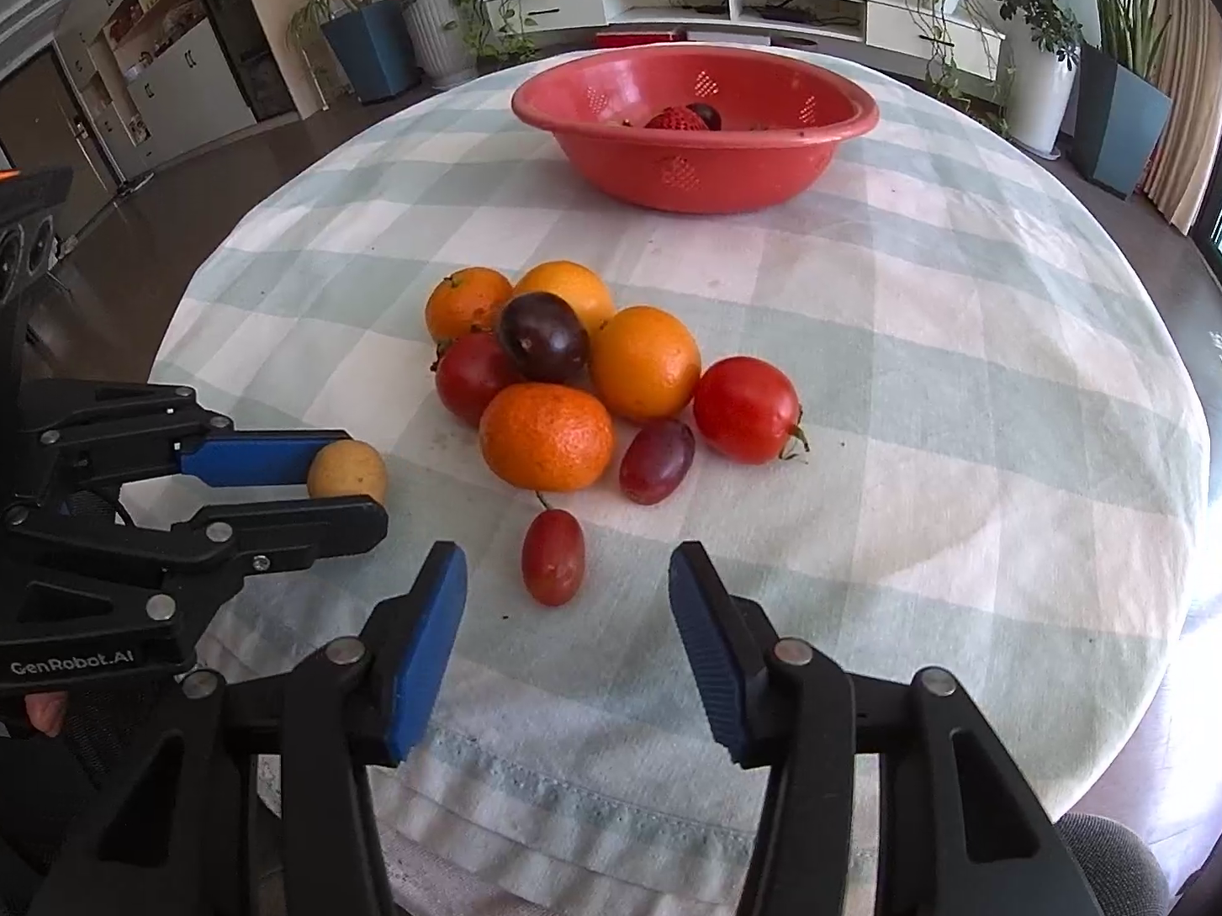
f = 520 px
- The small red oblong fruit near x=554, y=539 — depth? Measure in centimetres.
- 13.9 centimetres or so.
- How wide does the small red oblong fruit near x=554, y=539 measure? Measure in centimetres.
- About 1.7 centimetres.
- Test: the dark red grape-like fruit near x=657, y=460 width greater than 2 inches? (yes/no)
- no
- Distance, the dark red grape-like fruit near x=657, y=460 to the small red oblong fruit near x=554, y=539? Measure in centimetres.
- They're about 3.7 centimetres apart.
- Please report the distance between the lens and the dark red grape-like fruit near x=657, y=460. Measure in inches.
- It's roughly 5.8 inches from the lens.
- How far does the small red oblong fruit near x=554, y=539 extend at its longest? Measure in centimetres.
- About 2.7 centimetres, I think.
